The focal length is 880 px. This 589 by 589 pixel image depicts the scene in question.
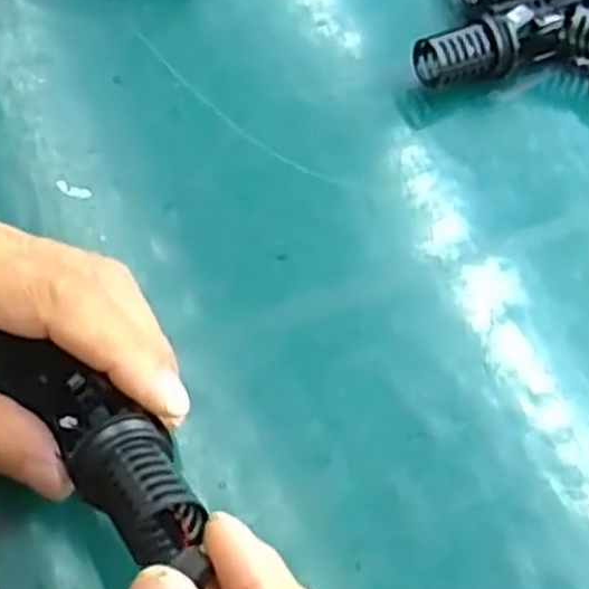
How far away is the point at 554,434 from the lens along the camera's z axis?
1.145 feet

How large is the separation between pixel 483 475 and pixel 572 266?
103 millimetres

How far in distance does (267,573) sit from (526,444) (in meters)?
0.151

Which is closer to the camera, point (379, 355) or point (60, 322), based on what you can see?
point (60, 322)

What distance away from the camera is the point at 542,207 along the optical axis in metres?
0.391

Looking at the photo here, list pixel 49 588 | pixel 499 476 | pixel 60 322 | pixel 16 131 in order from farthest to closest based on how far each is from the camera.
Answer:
pixel 16 131
pixel 499 476
pixel 49 588
pixel 60 322

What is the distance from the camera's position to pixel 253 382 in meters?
0.346

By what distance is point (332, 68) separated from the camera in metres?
0.411

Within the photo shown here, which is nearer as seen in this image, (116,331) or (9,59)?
(116,331)

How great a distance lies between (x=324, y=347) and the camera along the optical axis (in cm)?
35.5

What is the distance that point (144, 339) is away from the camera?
266 millimetres

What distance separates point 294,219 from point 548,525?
0.516 ft

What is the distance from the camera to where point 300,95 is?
403 mm

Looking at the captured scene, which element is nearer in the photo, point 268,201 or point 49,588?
point 49,588

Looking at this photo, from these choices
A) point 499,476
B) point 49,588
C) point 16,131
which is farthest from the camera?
point 16,131

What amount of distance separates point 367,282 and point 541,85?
140 millimetres

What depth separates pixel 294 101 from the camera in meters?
0.401

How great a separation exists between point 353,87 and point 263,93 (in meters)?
0.043

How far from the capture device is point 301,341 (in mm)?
355

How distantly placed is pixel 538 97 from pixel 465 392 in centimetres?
15.7

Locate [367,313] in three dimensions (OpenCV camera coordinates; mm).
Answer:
(30, 8, 363)

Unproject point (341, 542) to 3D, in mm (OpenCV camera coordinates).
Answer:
(17, 90, 325)

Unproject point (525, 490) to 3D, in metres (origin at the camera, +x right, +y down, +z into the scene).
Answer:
(0.087, 0.073, 0.338)
